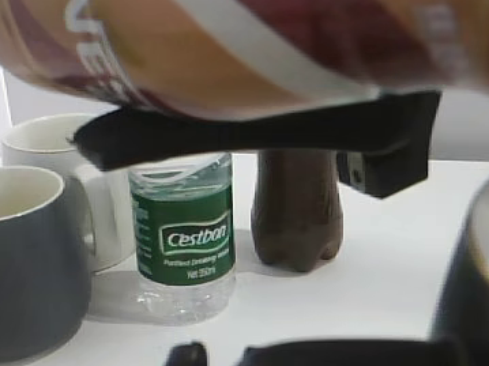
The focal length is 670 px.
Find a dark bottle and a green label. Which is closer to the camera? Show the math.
Dark bottle: at (296, 206), depth ≈ 41.4 cm
Green label: at (184, 236), depth ≈ 36.3 cm
Depths: 36.3 < 41.4
Closer to the camera: green label
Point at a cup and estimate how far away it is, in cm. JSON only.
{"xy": [38, 142], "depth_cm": 44.6}
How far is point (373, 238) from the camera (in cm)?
47.4
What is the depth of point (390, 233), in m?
0.482
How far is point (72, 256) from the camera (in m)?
0.367
